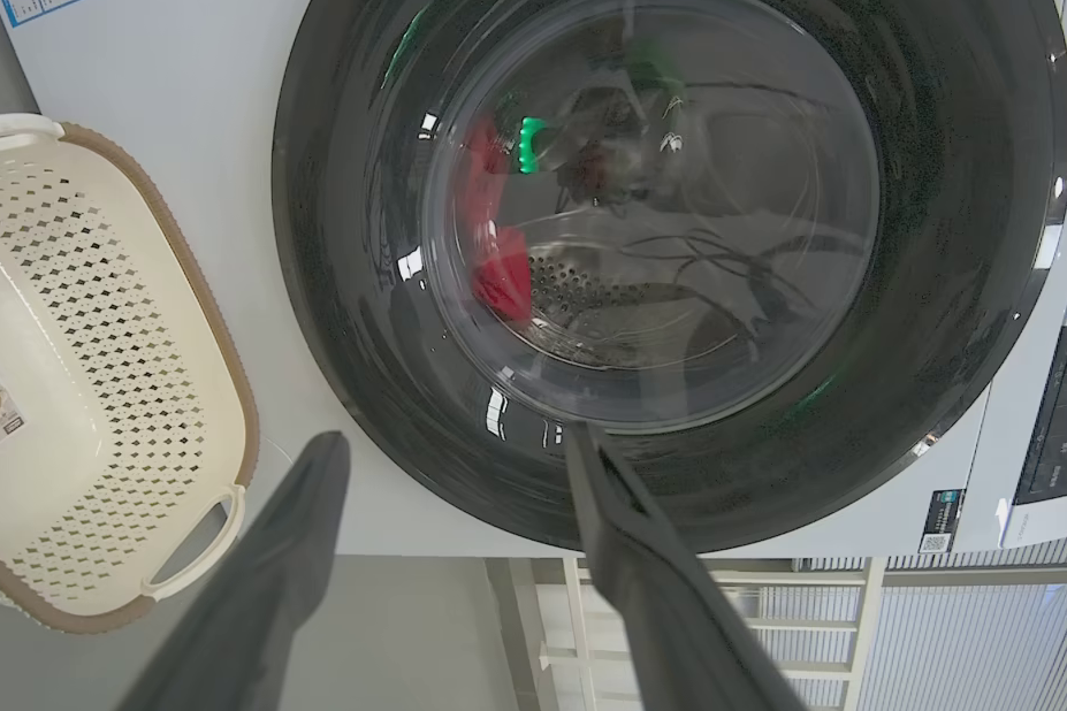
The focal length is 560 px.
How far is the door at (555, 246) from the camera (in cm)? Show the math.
Real size ~ 43.4 cm
Opposite edges: (279, 246), (1037, 246)
Size in pixels = 1037 - 279 = 758 px
Distance from the camera = focal length * real size / size in pixels = 560 * 43.4 / 758 = 32.1 cm
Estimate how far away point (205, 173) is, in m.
0.403
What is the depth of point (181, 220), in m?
0.425
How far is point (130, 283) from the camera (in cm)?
41.8
